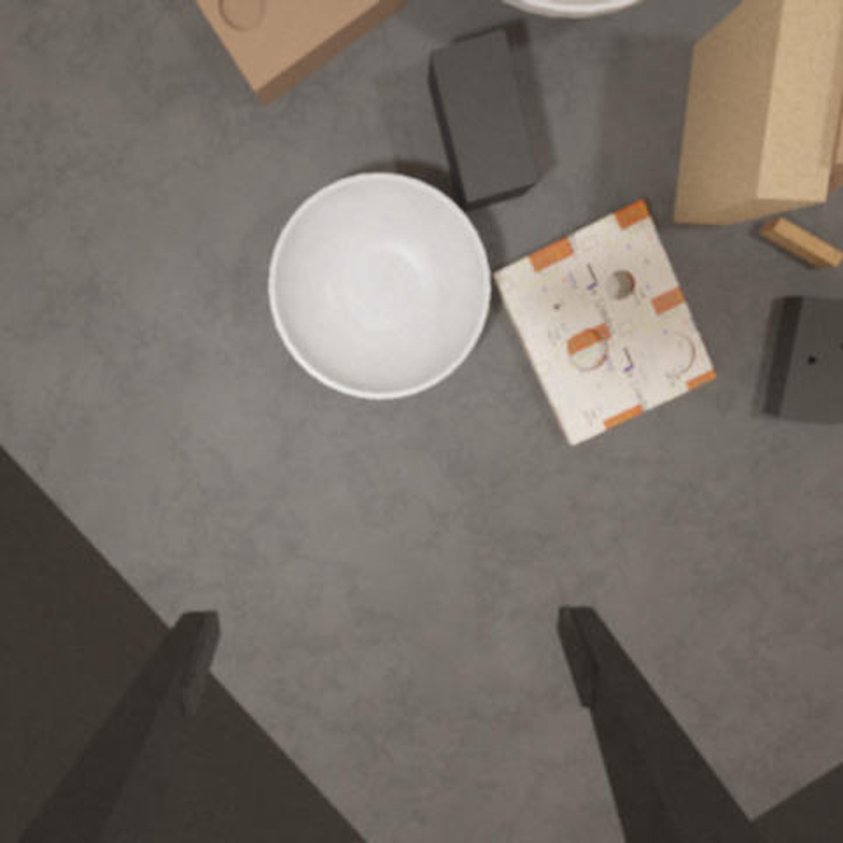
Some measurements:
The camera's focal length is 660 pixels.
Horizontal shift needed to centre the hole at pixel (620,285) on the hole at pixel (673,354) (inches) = 2.4 in
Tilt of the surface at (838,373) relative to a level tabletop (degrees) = 0 degrees
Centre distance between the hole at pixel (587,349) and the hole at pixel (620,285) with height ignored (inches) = 1.9 in
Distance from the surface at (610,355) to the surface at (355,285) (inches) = 7.3 in
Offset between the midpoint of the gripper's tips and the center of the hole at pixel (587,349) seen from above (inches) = 5.3 in
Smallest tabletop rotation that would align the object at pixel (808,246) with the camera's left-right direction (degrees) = 28 degrees
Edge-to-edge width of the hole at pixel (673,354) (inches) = 1.2 in
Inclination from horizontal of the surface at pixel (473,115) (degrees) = 0 degrees
